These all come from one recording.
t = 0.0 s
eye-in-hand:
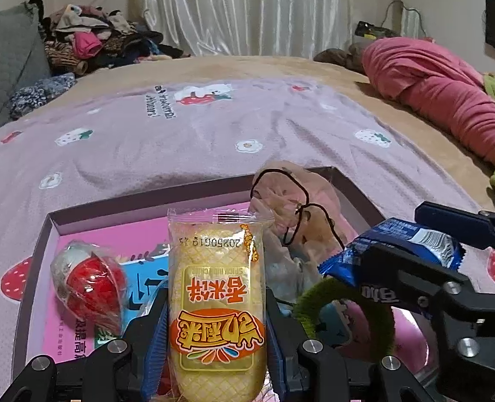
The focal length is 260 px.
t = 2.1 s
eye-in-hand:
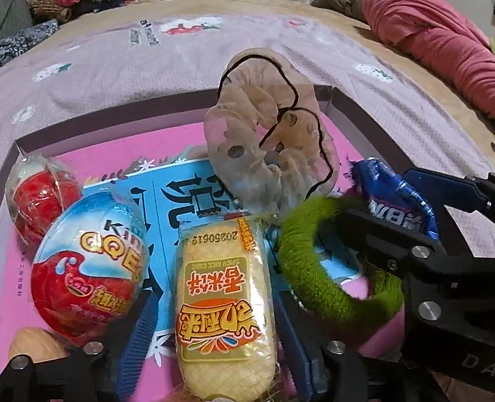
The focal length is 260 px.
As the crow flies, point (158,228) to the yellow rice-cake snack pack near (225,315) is 0.080 m.
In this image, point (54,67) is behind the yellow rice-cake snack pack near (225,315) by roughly 0.230 m.
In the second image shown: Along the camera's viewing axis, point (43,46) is 0.558 m out.
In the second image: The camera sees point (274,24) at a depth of 0.510 m.
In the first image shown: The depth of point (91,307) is 0.132 m.
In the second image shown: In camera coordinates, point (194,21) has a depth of 0.497 m.
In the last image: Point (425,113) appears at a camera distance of 0.303 m.
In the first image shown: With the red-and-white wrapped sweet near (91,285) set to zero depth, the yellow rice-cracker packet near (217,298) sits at -0.040 m.
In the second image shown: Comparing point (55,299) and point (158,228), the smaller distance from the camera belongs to point (55,299).
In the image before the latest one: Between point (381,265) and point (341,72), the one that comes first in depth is point (381,265).
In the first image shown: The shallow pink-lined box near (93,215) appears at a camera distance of 0.222 m.
